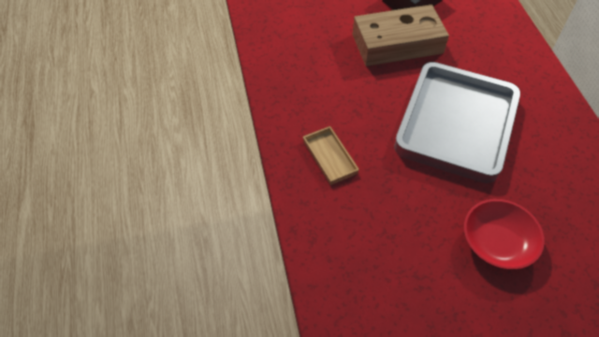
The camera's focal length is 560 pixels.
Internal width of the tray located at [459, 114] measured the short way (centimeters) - 13 centimeters
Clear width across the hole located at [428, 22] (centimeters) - 3 centimeters
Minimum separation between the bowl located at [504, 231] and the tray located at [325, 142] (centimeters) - 16 centimeters
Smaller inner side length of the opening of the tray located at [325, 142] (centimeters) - 4 centimeters
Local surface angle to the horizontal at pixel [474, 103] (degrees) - 0 deg
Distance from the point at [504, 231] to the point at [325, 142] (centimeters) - 27 centimeters
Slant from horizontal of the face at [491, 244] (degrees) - 0 deg
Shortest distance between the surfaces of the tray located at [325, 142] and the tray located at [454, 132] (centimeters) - 7 centimeters
